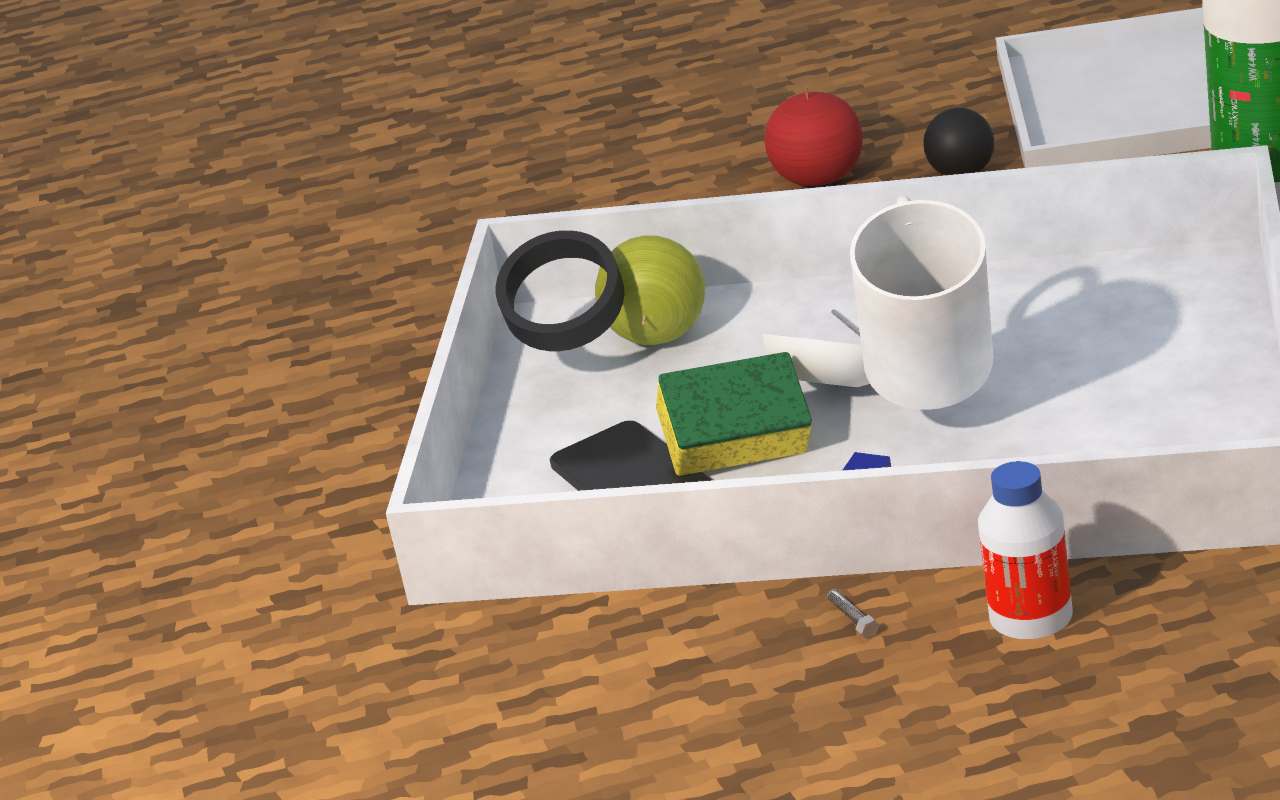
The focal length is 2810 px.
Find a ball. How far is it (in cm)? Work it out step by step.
Pixel: (958, 142)
Edge pixels: (923, 144), (993, 137)
Span in pixels = √((993 − 923)² + (144 − 137)²) = 70 px
Physical span ≈ 5.5 cm
Depth = focal length × physical span ÷ span in pixels = 2810 × 5.5 ÷ 70 = 220.8 cm
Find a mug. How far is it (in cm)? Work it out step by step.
Pixel: (927, 330)
Edge pixels: (914, 201), (929, 408)
Span in pixels = √((929 − 914)² + (408 − 201)²) = 208 px
Physical span ≈ 14.1 cm
Depth = focal length × physical span ÷ span in pixels = 2810 × 14.1 ÷ 208 = 190.5 cm
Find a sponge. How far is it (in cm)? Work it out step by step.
Pixel: (733, 413)
Edge pixels: (662, 426), (805, 400)
Span in pixels = √((805 − 662)² + (426 − 400)²) = 145 px
Physical span ≈ 10.0 cm
Depth = focal length × physical span ÷ span in pixels = 2810 × 10.0 ÷ 145 = 193.8 cm
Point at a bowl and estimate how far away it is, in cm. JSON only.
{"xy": [821, 360], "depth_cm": 196.1}
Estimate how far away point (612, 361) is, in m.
2.108
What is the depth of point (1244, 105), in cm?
207.5
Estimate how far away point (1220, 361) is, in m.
1.973
